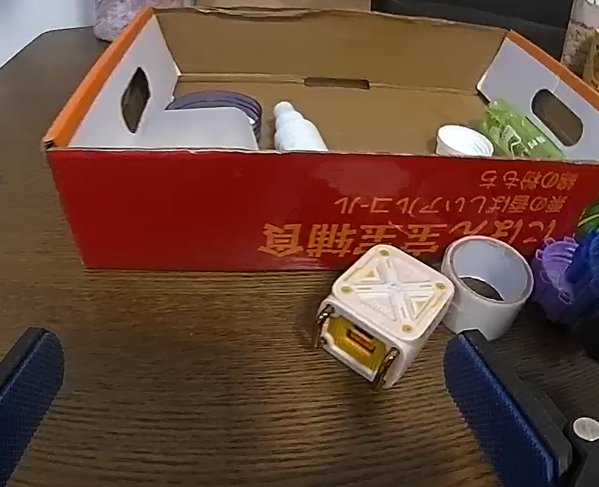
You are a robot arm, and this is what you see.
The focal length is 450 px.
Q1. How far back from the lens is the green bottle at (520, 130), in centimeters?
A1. 29 centimeters, roughly.

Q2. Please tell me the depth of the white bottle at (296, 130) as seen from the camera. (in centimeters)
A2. Roughly 26 centimeters from the viewpoint.

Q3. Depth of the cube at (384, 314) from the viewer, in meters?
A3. The camera is 0.16 meters from the cube at (384, 314).

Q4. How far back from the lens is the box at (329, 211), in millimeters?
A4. I'd say 186 millimeters.

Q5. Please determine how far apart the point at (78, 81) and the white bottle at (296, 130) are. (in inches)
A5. About 10 inches apart.

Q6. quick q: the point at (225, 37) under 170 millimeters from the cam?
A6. nope

